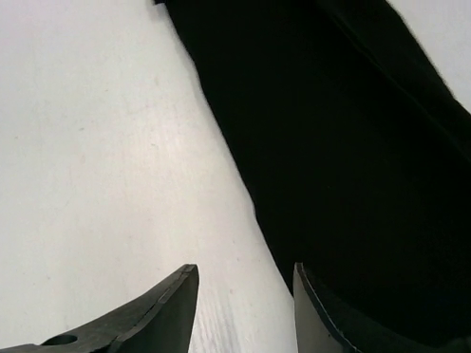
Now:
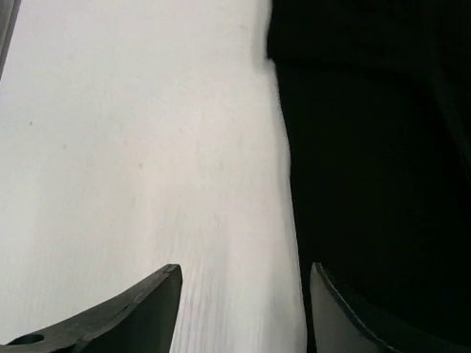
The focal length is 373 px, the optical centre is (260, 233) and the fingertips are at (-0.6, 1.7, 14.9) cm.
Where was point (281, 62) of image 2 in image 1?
[169, 3]
